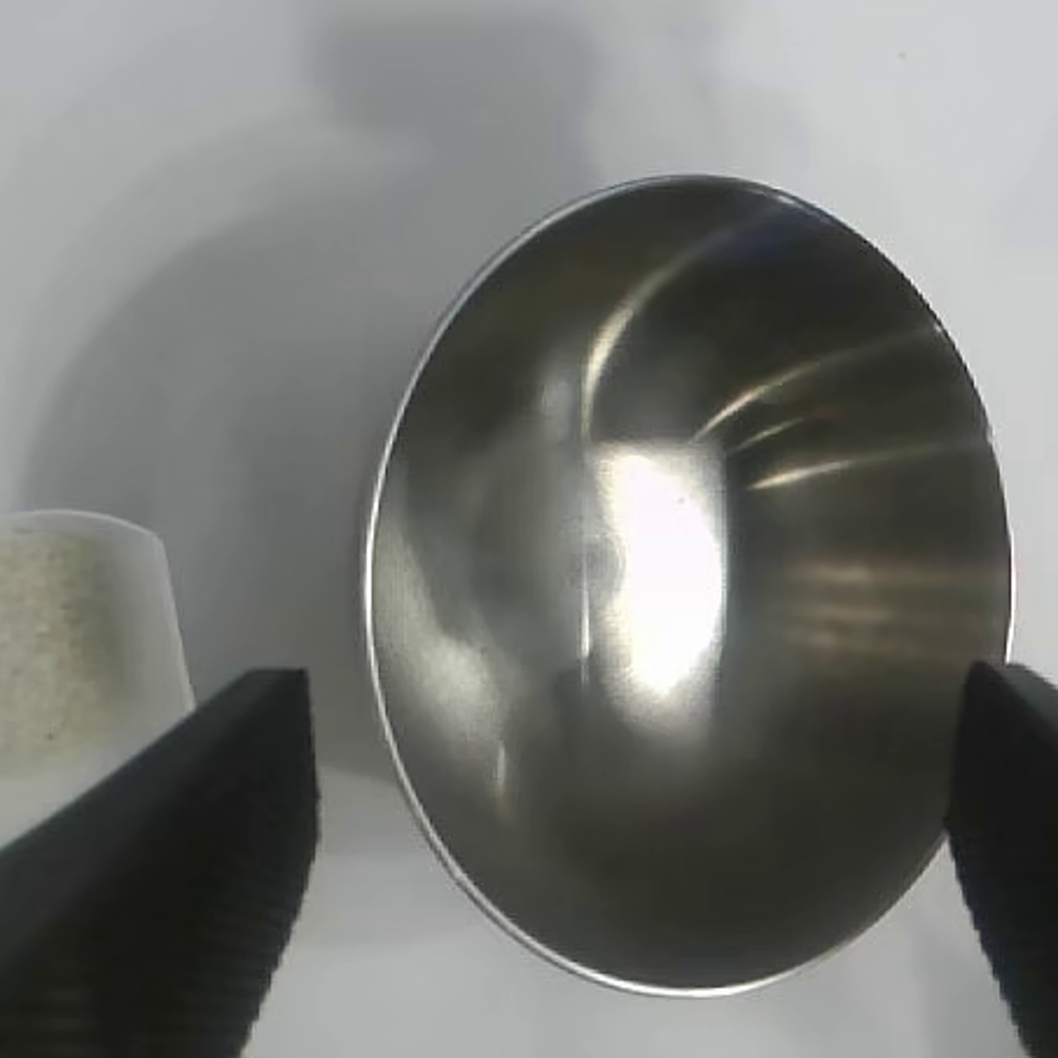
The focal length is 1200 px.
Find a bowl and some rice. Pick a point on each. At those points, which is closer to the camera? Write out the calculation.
Bowl: pixel (687, 557), depth: about 42.3 cm
Rice: pixel (3, 655), depth: about 32.0 cm
Depths: 32.0 < 42.3
Closer to the camera: rice
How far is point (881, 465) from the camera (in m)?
0.403
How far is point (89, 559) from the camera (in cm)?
33.5
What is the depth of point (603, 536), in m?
0.415
